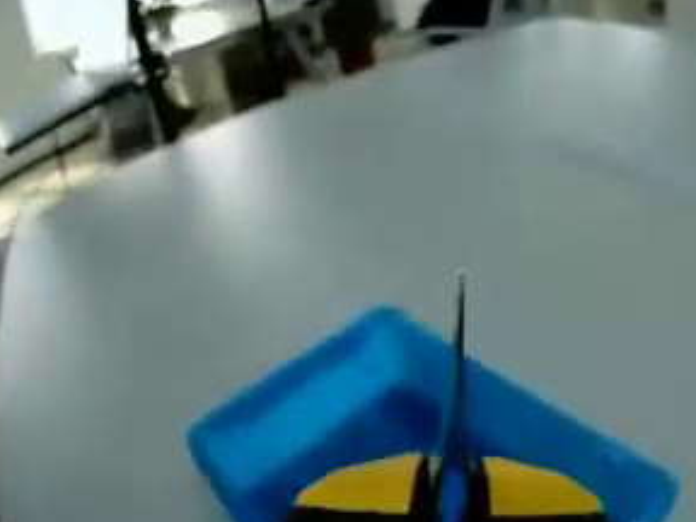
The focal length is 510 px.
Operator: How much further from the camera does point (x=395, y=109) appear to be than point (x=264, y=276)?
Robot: Roughly 267 millimeters
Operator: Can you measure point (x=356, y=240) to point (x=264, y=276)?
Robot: Roughly 81 millimeters
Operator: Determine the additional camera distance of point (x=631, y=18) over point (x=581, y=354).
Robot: Roughly 2230 millimeters
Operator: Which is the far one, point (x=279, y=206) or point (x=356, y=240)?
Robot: Point (x=279, y=206)
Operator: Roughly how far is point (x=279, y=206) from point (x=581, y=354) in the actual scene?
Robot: Roughly 326 millimeters
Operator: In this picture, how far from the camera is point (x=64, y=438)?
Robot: Roughly 301 millimeters
